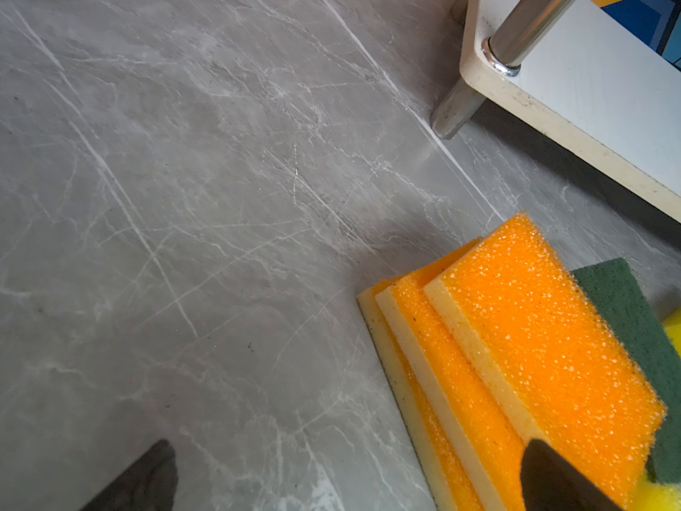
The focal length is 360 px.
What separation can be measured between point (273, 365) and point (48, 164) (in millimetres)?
137

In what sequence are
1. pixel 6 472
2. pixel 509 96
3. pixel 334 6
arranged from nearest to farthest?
pixel 6 472, pixel 509 96, pixel 334 6

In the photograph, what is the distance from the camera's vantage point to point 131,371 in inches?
6.03

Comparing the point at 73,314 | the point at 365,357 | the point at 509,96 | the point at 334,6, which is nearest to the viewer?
the point at 73,314

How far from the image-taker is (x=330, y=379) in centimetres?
18.2

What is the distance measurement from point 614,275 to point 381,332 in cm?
15.4

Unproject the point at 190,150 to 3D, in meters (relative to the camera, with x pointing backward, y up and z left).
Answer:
(-0.201, 0.054, 0.082)

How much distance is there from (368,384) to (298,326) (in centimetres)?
4.7

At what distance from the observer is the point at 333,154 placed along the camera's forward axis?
0.237 m

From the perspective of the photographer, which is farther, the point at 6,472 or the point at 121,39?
the point at 121,39

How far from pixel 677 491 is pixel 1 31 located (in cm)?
38.2

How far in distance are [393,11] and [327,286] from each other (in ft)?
0.858

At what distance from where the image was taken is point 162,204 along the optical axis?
0.184 meters

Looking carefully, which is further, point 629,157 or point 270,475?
point 629,157

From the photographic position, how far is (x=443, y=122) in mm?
276

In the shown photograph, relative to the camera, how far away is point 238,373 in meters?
0.168

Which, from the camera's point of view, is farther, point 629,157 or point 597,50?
point 597,50

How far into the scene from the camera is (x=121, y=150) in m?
0.186

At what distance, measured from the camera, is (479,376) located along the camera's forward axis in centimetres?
16.2

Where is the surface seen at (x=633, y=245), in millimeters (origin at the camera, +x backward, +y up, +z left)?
(-333, 9, -280)

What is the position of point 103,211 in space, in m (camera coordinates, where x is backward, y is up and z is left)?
(-0.173, 0.019, 0.112)

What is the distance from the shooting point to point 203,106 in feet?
0.703

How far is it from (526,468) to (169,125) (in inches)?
8.52
